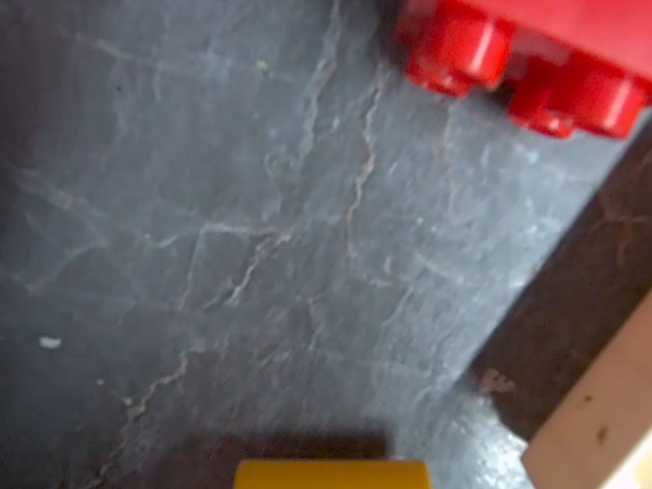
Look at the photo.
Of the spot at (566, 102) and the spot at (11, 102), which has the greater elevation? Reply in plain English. It's the spot at (566, 102).
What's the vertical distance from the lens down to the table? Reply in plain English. It's 0.087 m up.
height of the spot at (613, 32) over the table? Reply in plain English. Its height is 0.031 m.
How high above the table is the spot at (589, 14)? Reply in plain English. Its height is 0.031 m.
